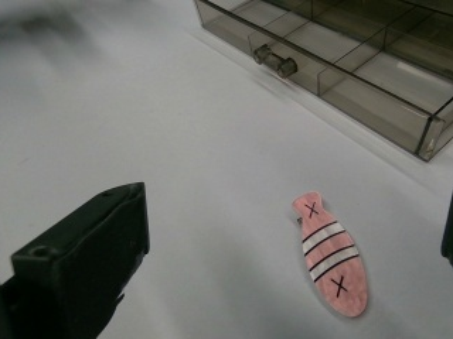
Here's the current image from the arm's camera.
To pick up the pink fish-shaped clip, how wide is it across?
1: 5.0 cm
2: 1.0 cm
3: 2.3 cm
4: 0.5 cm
3
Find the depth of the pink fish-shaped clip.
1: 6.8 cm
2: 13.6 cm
2
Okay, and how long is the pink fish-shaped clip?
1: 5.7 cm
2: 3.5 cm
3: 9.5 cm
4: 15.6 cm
1
